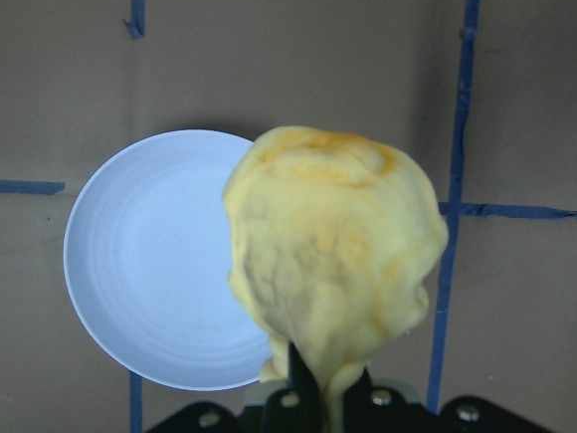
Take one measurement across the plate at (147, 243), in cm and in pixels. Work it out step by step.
Real size ≈ 19.1 cm
Edges: (151, 137), (173, 386)
Size in the image = √((173 − 151)² + (386 − 137)²) = 250 px
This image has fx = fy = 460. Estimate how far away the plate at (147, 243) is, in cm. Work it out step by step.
Depth = focal length × real size / size in the image = 460 × 19.1 / 250 = 35.1 cm
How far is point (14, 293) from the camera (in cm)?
37.1
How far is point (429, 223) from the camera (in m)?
0.129
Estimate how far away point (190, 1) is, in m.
0.335
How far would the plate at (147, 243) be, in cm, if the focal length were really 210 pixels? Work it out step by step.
Depth = focal length × real size / size in the image = 210 × 19.1 / 250 = 16.0 cm
